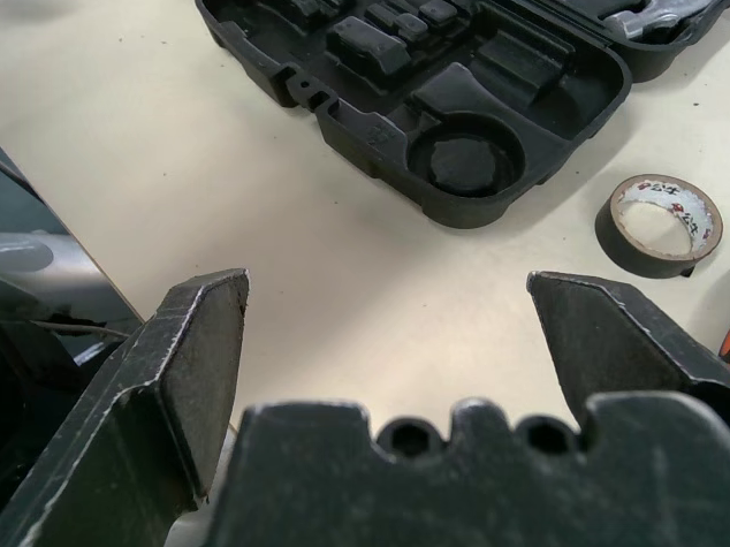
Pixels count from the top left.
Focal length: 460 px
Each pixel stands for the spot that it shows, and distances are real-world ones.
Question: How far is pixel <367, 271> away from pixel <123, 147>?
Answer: 15.9 cm

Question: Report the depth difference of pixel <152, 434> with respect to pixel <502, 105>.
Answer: -17.4 cm

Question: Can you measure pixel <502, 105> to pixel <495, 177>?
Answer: 4.2 cm

